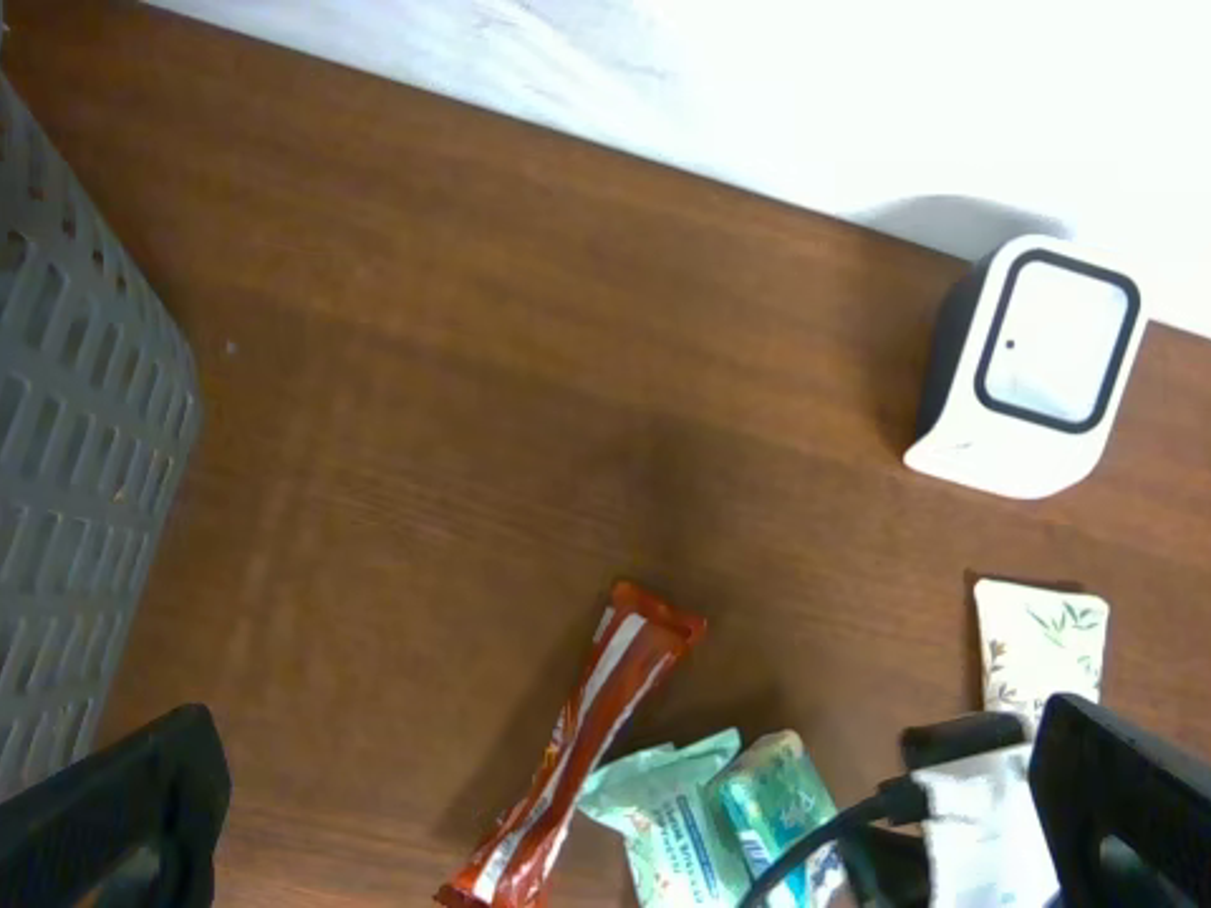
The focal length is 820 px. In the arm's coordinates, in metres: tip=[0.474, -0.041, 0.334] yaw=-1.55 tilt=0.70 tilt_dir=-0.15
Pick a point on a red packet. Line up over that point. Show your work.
Red packet: pixel (647, 634)
Where the gripper would land: (537, 670)
Offset right in the image ≈ 0.057 m
Offset up in the image ≈ 0.019 m
Image right, in the arm's axes = (cos(yaw), sin(yaw)) = (cos(-1.55), sin(-1.55)) = (0.021, -1.000)
Image up, in the arm's axes = (-sin(yaw), cos(yaw)) = (1.000, 0.021)
Move = offset right × image right + offset up × image up = 0.057 × (0.021, -1.000) + 0.019 × (1.000, 0.021) = (0.020, -0.057) m
Goal = tip + move = (0.474, -0.041) + (0.020, -0.057) = (0.494, -0.098) m
Length of the move = √(0.020² + (-0.057)²) = 0.060 m
Already lined up (within 0.02 m)? 0.060 ≥ 0.02, so no
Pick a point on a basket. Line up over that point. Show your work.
Basket: pixel (13, 399)
Where the gripper would land: (537, 670)
Offset right in the image ≈ -0.170 m
Offset up in the image ≈ 0.085 m
Image right, in the arm's axes = (cos(yaw), sin(yaw)) = (cos(-1.55), sin(-1.55)) = (0.021, -1.000)
Image up, in the arm's axes = (-sin(yaw), cos(yaw)) = (1.000, 0.021)
Move = offset right × image right + offset up × image up = -0.170 × (0.021, -1.000) + 0.085 × (1.000, 0.021) = (0.081, 0.172) m
Goal = tip + move = (0.474, -0.041) + (0.081, 0.172) = (0.555, 0.131) m
Length of the move = √(0.081² + 0.172²) = 0.190 m
Already lined up (within 0.02 m)? 0.190 ≥ 0.02, so no
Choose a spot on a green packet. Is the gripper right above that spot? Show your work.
Green packet: pixel (642, 798)
Where the gripper would land: (537, 670)
Offset right in the image ≈ 0.052 m
Offset up in the image ≈ -0.060 m
Image right, in the arm's axes = (cos(yaw), sin(yaw)) = (cos(-1.55), sin(-1.55)) = (0.021, -1.000)
Image up, in the arm's axes = (-sin(yaw), cos(yaw)) = (1.000, 0.021)
Move = offset right × image right + offset up × image up = 0.052 × (0.021, -1.000) + (-0.060) × (1.000, 0.021) = (-0.059, -0.053) m
Goal = tip + move = (0.474, -0.041) + (-0.059, -0.053) = (0.415, -0.094) m
Length of the move = √((-0.059)² + (-0.053)²) = 0.079 m
Lined up (within 0.02 m)? 0.079 ≥ 0.02, so no
